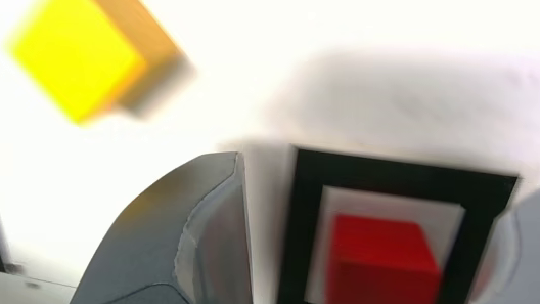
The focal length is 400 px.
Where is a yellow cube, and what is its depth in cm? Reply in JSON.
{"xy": [93, 46], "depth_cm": 13.9}
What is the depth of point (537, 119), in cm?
15.8
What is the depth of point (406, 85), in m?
0.163
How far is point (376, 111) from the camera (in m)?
0.169
